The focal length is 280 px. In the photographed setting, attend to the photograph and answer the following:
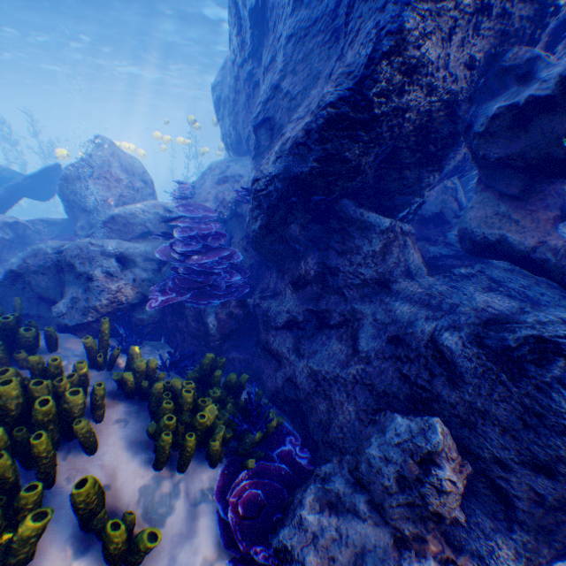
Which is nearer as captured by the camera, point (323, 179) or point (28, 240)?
point (323, 179)

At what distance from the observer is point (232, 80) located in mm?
8789

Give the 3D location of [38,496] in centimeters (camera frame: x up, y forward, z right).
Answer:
(-163, 216, -187)

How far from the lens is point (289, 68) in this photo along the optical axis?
5469 millimetres

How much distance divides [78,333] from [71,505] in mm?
3153

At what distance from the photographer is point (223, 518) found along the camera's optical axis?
9.04 ft

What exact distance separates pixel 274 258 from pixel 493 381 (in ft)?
11.3

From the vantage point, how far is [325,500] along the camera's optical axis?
2.59 metres

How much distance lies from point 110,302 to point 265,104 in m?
5.19

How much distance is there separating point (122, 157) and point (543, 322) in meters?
11.4

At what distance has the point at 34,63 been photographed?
25.2 m

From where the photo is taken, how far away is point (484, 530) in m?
2.53

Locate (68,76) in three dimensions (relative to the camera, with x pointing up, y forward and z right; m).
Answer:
(20.68, 28.34, -21.48)

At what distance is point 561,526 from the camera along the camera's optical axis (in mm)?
2506

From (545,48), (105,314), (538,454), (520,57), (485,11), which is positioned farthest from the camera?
(105,314)

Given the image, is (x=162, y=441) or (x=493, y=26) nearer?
(x=162, y=441)

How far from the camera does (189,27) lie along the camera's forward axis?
17719mm

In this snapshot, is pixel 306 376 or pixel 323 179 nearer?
pixel 323 179

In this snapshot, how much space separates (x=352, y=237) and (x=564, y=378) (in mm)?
2788

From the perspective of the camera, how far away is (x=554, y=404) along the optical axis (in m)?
2.35

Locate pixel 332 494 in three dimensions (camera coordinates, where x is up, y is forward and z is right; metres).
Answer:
(-1.94, 2.59, 0.45)

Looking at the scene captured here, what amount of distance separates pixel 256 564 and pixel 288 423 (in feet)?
6.29

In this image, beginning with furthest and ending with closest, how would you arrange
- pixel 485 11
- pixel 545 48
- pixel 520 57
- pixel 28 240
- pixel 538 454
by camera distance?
pixel 28 240
pixel 545 48
pixel 520 57
pixel 485 11
pixel 538 454
